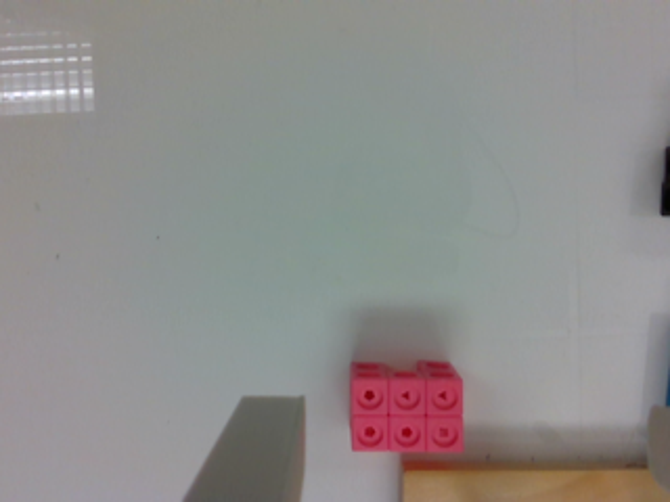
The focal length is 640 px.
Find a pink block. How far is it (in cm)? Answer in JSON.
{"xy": [369, 375], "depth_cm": 34.6}
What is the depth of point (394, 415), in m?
0.34
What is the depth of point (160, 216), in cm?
37.0
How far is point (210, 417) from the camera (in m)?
0.38
